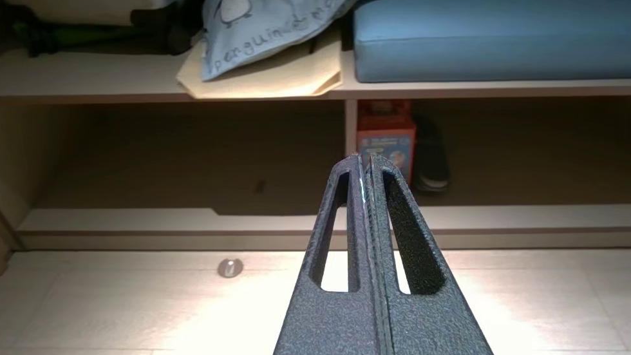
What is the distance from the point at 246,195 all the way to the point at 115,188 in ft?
1.128

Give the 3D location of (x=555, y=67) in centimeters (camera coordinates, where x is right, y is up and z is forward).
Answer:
(41.2, 18.9, 70.7)

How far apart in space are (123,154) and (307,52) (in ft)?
2.172

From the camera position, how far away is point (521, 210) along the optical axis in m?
0.964

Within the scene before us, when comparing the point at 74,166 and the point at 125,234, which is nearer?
the point at 125,234

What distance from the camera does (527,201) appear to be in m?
0.984

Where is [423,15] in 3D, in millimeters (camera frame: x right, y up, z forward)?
(189, 283, 730)

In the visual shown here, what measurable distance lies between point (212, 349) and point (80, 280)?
14.71 inches

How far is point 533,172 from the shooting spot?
1.058m

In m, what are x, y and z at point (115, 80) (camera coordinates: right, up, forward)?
(-0.370, 0.180, 0.789)

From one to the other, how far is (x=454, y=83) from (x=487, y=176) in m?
0.413

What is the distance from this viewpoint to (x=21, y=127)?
1.019 meters

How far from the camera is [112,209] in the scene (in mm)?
1034

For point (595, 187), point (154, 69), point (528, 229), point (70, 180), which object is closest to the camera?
point (154, 69)

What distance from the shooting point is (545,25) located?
27.28 inches

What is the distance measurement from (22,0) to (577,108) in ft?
4.713

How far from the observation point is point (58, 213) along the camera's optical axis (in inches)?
40.54

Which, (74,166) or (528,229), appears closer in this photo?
(528,229)

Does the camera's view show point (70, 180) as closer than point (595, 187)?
No

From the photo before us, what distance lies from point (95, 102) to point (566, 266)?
40.72 inches

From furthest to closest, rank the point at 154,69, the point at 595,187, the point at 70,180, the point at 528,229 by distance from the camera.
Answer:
the point at 70,180 → the point at 595,187 → the point at 528,229 → the point at 154,69

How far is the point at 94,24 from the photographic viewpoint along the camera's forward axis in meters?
0.849

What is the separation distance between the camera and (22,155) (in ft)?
3.355
